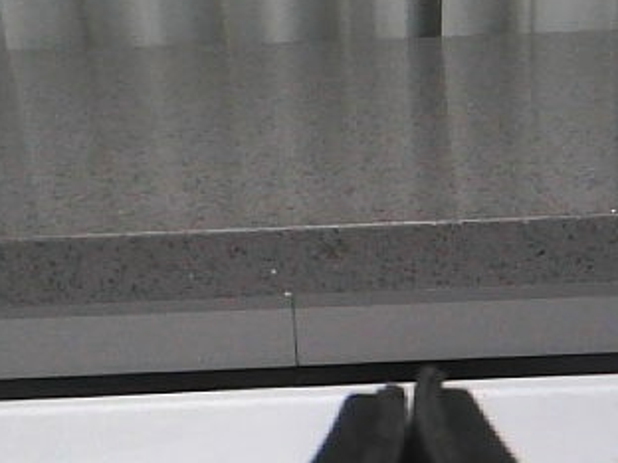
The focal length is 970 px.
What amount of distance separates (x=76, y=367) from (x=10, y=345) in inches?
1.44

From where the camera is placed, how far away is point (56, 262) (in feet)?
1.732

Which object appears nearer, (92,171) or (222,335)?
(222,335)

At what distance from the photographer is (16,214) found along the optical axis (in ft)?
1.860

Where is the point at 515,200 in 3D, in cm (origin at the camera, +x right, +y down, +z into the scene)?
(11.4, -1.7, 52.8)

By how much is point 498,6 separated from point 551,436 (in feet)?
2.388

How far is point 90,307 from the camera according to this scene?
54.5 centimetres

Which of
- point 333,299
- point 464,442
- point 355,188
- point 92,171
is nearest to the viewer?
point 464,442

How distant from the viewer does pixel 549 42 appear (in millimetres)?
1032

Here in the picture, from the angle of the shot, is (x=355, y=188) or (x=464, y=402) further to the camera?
(x=355, y=188)

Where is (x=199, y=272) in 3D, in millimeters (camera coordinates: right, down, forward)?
(-58, 22, 525)

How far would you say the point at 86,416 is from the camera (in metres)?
0.538

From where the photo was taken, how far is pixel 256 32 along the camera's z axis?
1131 millimetres

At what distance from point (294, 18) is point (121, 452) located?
2.301ft

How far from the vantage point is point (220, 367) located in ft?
1.841

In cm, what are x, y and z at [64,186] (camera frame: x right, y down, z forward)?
(-14.8, -2.7, 61.3)

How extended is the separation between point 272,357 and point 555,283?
165mm

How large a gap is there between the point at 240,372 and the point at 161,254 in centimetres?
8.9

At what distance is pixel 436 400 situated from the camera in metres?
0.116

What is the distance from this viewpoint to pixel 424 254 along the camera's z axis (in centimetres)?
51.1

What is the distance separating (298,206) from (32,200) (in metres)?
0.161

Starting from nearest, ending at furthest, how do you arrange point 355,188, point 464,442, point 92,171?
point 464,442
point 355,188
point 92,171

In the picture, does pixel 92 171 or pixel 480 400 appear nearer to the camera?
pixel 480 400
